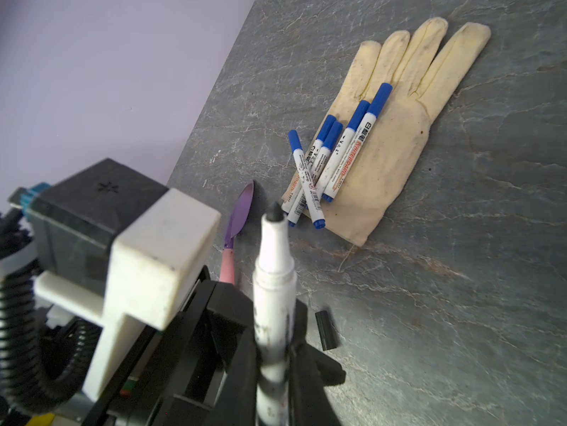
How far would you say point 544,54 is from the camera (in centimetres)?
21.3

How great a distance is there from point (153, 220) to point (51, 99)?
594 millimetres

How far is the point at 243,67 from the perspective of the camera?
51.9 centimetres

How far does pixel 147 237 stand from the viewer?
68 millimetres

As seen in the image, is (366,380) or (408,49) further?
(408,49)

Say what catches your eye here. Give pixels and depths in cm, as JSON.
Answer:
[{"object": "cream work glove", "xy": [405, 121], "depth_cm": 25.7}, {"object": "purple trowel", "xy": [239, 214], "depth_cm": 35.4}, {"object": "grey stone-look table", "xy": [478, 276], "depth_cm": 20.2}]

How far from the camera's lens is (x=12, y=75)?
0.397 meters

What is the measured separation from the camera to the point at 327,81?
35.6 cm

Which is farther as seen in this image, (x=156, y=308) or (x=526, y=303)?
(x=526, y=303)

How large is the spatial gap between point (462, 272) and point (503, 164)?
92 mm

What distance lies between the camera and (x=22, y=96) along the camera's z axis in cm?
41.4

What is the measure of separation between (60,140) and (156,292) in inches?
24.08

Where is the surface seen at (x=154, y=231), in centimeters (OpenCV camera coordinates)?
(-4.0, 0.5, 7.1)

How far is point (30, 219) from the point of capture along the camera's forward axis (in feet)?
0.207

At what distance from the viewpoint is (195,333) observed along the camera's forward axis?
0.427 ft

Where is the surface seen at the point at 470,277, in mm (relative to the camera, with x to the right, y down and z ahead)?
(151, 48, 205)

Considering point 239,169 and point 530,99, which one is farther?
point 239,169

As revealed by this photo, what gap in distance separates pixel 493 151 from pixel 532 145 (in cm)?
2.3
